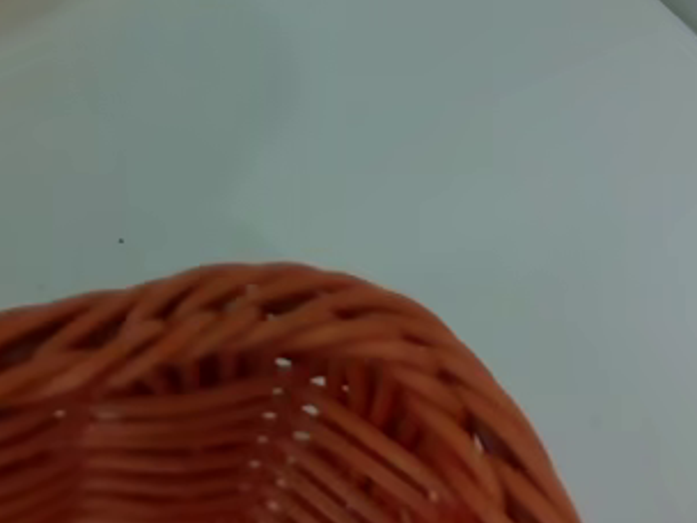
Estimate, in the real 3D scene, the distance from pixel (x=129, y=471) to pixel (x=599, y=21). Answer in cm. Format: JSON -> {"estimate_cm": 20.5}
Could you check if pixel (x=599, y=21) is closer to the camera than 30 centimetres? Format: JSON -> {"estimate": false}
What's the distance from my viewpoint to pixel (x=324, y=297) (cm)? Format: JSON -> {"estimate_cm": 19.5}
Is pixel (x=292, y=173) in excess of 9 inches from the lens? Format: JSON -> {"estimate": true}
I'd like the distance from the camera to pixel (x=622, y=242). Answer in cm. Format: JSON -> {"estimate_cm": 32.6}
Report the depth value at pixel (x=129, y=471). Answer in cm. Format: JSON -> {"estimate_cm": 20.0}
